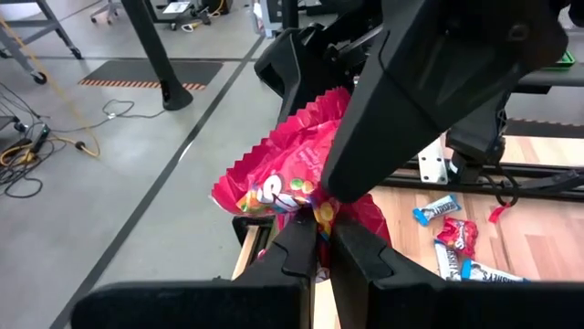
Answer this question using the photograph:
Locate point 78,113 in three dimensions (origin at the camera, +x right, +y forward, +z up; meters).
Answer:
(-1.914, 2.595, 0.475)

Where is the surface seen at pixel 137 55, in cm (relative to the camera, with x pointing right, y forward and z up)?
(-176.5, 328.8, 125.6)

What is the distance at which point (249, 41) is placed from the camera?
3.265m

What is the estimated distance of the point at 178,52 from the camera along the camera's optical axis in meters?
3.257

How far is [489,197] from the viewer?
569 millimetres

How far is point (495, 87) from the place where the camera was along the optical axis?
93 mm

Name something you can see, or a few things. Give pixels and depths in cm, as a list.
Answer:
- red candy packet (294, 186): 9.8 cm

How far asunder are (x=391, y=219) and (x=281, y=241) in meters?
0.525

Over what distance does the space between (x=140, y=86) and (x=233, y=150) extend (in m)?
1.440

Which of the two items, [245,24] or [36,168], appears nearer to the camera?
[36,168]

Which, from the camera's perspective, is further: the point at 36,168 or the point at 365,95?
the point at 36,168

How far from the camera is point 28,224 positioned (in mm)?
1780

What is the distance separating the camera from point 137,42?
11.596 feet

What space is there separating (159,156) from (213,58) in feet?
4.793

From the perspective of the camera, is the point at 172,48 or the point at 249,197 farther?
the point at 172,48

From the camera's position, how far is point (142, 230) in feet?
5.445

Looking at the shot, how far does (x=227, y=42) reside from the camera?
10.891ft

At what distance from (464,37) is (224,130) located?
2218 mm
